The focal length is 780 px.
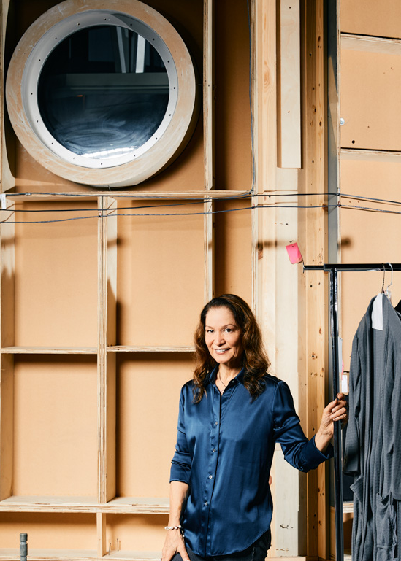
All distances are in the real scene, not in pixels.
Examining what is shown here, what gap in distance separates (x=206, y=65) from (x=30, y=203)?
103 cm

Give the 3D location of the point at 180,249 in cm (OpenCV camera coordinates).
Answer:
(-9, -14, 368)

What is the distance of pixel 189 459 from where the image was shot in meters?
2.77

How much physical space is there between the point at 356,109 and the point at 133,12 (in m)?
1.10

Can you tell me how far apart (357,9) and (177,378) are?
193 centimetres

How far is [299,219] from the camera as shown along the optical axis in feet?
11.2

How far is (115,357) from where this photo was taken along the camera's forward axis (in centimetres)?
363

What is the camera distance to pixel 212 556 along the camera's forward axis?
103 inches

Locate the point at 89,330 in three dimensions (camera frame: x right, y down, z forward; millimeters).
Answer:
(-520, 240, 3690)

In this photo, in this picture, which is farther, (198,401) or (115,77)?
(115,77)

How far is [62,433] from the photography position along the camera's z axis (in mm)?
3647

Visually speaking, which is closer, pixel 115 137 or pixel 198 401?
pixel 198 401

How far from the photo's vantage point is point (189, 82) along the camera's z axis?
11.7ft

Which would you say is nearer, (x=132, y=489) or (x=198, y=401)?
(x=198, y=401)

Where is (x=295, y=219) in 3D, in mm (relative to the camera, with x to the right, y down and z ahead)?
(412, -261, 3384)

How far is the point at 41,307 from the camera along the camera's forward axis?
371 cm

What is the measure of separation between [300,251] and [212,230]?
43 centimetres

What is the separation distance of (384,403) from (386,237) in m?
1.48

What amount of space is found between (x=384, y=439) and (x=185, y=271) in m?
1.54

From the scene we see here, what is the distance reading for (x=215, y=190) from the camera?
11.8 ft

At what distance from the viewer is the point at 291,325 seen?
3370mm
